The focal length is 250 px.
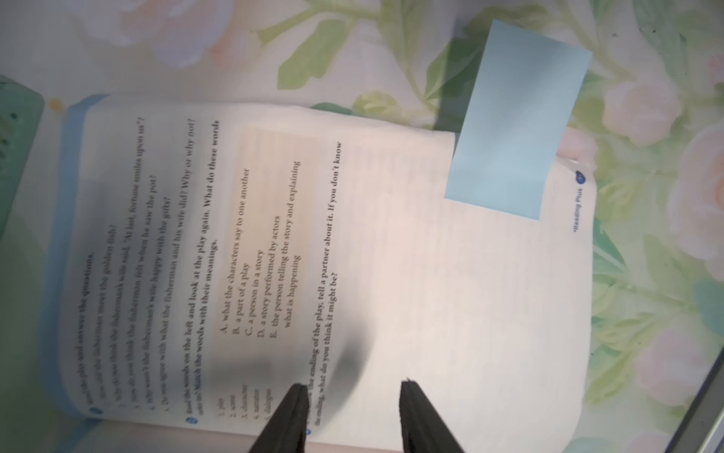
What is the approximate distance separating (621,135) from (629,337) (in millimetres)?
114

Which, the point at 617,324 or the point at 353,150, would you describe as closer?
the point at 353,150

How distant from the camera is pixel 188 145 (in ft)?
0.412

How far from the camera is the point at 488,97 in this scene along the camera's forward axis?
0.404ft

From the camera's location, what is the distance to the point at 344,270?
12.7 centimetres

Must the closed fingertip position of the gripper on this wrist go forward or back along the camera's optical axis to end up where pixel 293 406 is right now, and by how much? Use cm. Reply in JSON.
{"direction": "back", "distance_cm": 2.0}

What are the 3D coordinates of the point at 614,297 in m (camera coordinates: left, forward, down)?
(-0.154, 0.151, 0.037)

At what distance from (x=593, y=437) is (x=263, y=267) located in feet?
0.738

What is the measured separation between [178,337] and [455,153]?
6.47 inches

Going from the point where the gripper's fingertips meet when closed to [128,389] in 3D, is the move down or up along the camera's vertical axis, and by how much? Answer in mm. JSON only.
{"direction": "down", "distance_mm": 25}

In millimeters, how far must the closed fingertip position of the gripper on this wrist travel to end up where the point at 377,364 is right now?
40

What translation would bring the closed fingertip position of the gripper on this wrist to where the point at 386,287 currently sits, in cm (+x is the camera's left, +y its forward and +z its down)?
(-1.4, 3.3, -2.4)

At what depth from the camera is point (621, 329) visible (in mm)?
154

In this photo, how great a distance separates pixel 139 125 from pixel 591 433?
0.309 meters

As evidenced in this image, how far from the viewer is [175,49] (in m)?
0.131

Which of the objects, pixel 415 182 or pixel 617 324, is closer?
pixel 415 182

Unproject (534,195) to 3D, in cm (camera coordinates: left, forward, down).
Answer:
(-9.3, 13.4, -1.8)

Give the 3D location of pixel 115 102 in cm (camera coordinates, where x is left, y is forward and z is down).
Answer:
(12.2, 12.7, -6.1)

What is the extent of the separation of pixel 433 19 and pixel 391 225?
0.106 meters

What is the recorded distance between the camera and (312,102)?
0.135 m

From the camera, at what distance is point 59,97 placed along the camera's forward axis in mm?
130

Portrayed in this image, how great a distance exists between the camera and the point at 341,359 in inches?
5.13

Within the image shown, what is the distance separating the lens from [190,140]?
4.95 inches
